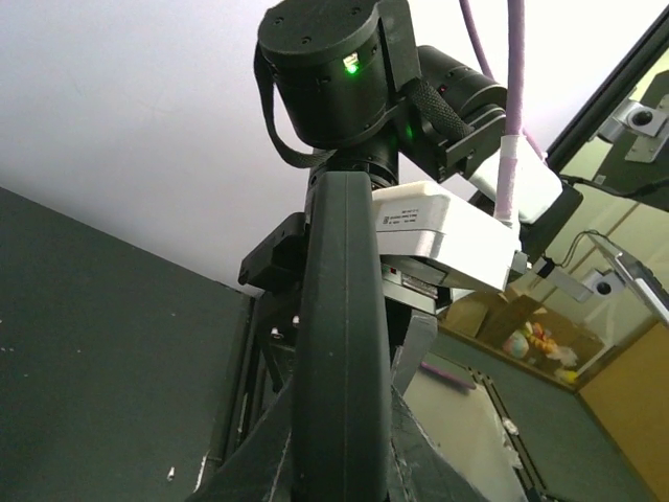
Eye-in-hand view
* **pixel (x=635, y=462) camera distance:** 118.8 in
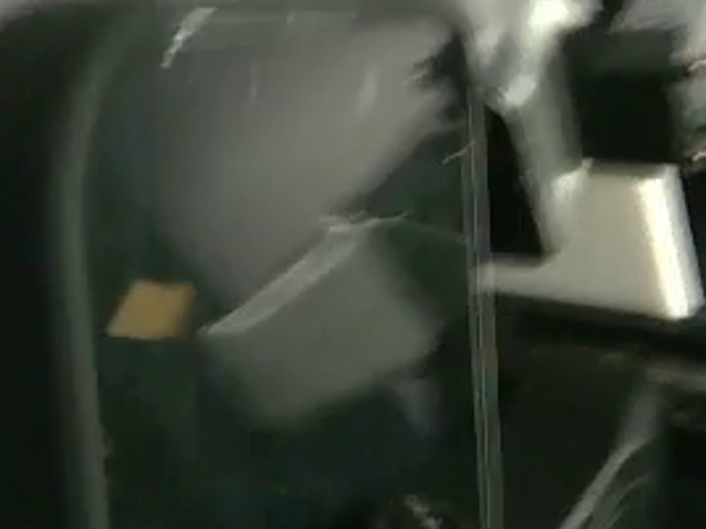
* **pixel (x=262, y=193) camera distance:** 3.0 in
